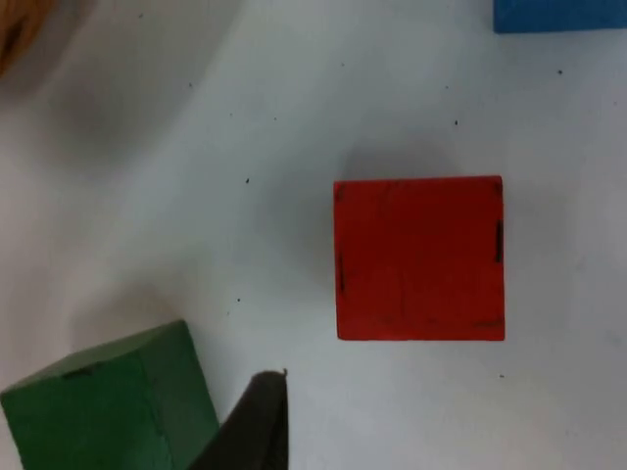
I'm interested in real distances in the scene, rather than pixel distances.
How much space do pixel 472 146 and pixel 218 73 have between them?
0.325ft

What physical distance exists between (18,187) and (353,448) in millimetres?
167

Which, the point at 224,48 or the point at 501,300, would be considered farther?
the point at 224,48

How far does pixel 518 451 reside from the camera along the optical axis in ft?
0.75

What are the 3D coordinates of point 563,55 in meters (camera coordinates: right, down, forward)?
(0.091, -0.071, 0.217)

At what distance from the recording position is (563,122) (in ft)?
0.72

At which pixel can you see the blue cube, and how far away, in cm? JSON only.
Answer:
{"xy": [558, 15], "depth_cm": 19.7}

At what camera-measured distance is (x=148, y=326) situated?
237 mm

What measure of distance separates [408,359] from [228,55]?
0.14 m

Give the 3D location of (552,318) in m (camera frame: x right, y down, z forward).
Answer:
(0.089, 0.025, 0.224)

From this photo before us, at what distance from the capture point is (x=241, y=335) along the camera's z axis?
23.4cm

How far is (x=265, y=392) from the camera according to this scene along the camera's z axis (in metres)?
0.11

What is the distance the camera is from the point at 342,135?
226 mm

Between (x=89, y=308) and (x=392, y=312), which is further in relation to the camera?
(x=89, y=308)

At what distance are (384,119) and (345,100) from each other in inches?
0.65

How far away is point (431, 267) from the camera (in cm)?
17.8

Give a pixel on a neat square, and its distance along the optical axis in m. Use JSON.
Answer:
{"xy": [420, 258], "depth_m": 0.178}

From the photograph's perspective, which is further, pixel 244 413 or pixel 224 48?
pixel 224 48

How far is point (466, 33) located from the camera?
0.22 meters
